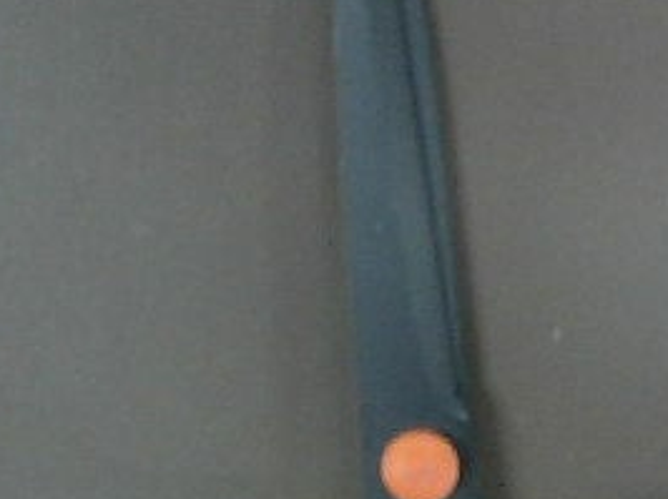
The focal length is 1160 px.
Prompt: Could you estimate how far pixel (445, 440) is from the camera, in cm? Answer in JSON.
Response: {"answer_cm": 16.0}

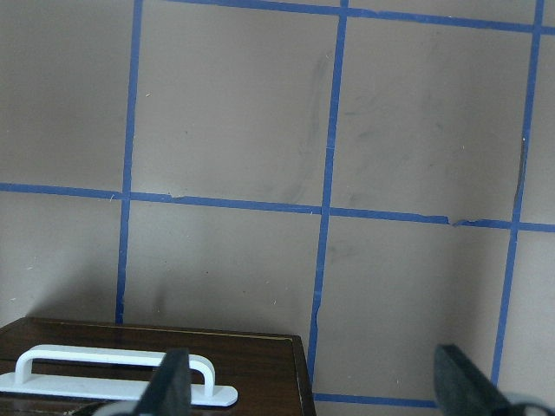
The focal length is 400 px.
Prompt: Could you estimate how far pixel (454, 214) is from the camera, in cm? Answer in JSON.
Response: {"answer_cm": 50.4}

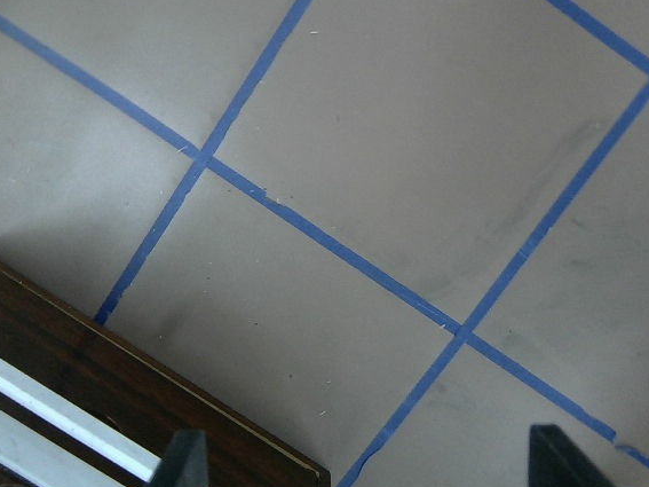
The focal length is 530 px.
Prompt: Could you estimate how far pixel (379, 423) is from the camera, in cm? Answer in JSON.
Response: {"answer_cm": 43.9}

